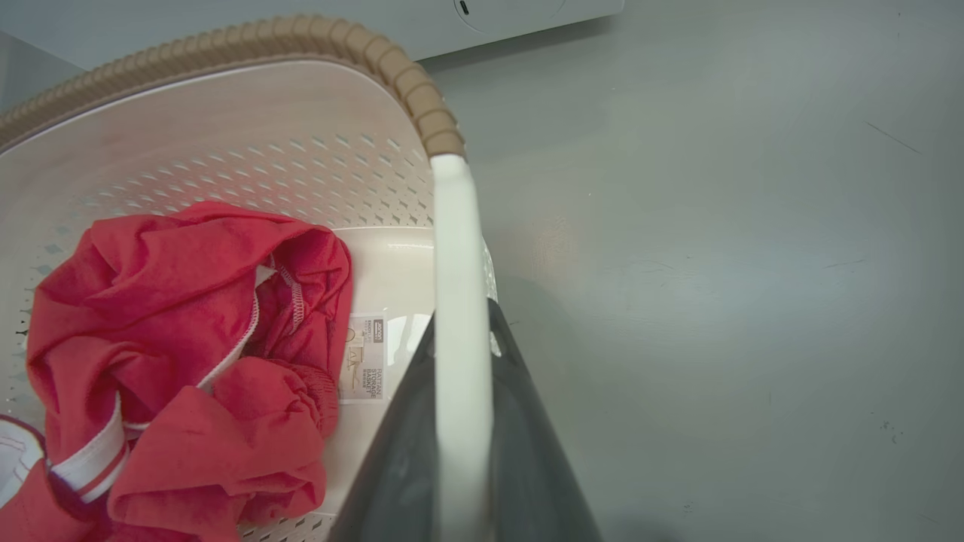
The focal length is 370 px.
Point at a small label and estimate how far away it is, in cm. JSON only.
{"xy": [364, 357], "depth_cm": 22.2}
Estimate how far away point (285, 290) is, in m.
0.22
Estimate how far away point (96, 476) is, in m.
0.14
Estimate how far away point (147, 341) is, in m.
0.17
